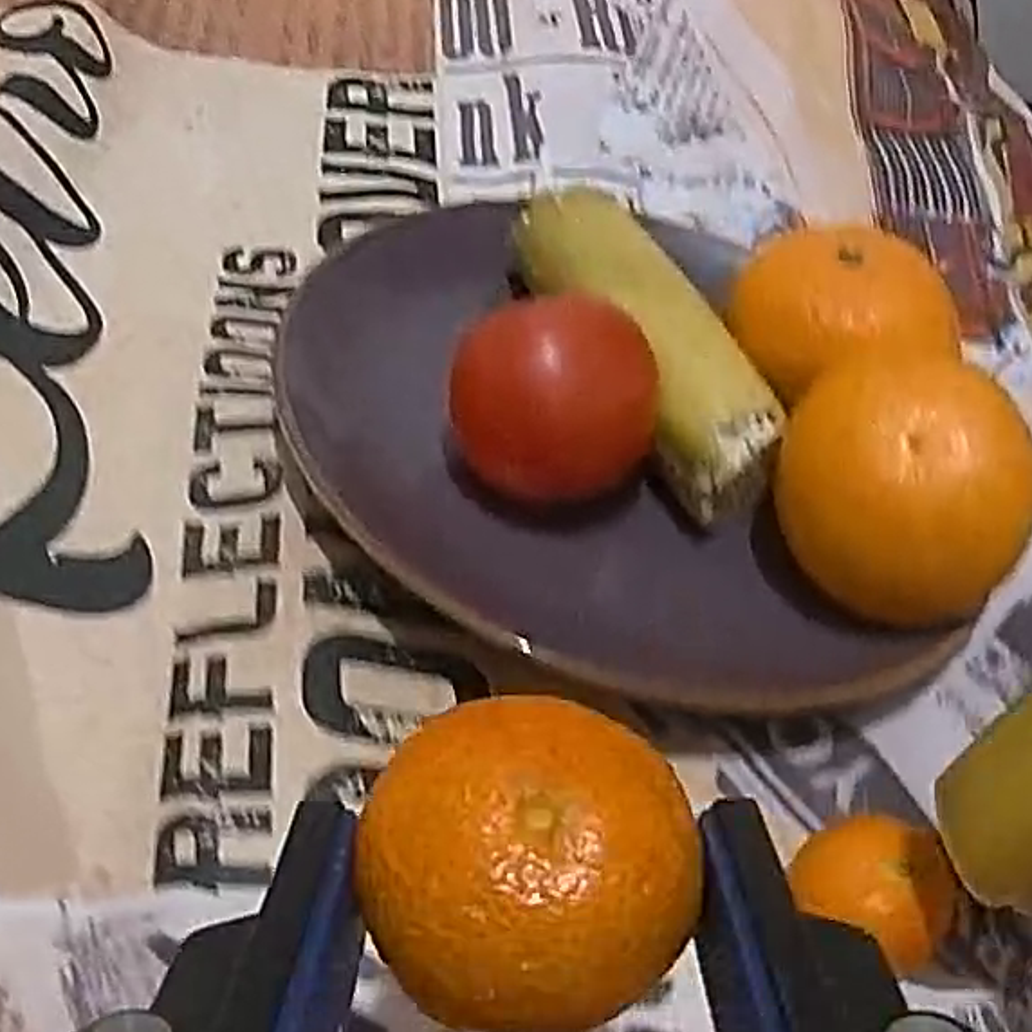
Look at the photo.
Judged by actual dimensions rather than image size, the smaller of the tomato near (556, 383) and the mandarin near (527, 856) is the mandarin.
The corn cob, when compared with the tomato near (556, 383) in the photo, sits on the right.
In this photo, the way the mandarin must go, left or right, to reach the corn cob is right.
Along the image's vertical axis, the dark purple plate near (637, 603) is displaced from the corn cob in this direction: down.
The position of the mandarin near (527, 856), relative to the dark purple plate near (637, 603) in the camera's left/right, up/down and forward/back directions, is 2 cm to the left, 2 cm down and 15 cm back.
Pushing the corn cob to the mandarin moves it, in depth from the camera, closer
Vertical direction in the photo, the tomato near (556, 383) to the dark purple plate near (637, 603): down.
